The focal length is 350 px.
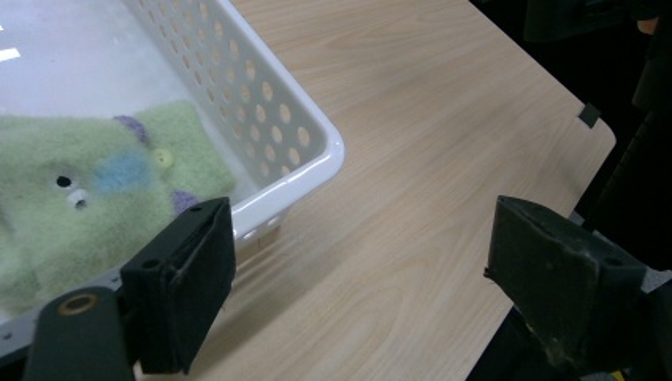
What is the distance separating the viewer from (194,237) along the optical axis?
73 mm

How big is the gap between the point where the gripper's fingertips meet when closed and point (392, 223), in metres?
0.131

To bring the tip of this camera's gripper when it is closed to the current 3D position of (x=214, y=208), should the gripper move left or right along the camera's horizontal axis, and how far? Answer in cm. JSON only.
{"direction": "left", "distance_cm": 3.9}

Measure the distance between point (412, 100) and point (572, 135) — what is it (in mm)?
206

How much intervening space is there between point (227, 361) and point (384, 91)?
24.3 centimetres

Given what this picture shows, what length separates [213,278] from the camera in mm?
80

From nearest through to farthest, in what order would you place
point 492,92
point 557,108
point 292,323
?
1. point 292,323
2. point 492,92
3. point 557,108

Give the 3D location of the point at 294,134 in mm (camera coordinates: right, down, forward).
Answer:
(-20, -27, 165)

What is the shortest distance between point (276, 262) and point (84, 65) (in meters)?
0.178

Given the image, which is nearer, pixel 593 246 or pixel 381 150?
pixel 593 246

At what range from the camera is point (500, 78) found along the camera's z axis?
39.2 centimetres

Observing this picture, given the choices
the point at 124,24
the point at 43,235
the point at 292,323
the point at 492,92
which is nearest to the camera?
the point at 43,235

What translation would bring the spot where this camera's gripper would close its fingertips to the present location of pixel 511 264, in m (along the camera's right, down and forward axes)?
(0.033, 0.011, -0.029)

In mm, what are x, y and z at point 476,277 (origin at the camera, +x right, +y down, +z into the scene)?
(99, 61, 242)

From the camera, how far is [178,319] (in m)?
0.064

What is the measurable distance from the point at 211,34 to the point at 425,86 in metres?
0.216

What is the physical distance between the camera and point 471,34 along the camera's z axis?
423 mm

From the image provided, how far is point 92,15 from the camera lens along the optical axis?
0.793 ft

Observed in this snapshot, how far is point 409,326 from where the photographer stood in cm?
20.7

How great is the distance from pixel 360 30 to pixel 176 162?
0.816 ft

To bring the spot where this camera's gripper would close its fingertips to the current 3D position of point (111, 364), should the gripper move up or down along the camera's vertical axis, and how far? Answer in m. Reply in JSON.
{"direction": "down", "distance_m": 0.016}

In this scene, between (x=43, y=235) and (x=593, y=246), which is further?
(x=43, y=235)

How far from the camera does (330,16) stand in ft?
1.110

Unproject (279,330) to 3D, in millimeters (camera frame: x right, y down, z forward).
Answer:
(-30, 74, 181)

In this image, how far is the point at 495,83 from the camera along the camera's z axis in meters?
0.383

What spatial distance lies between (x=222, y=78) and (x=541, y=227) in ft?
0.584

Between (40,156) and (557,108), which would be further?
(557,108)
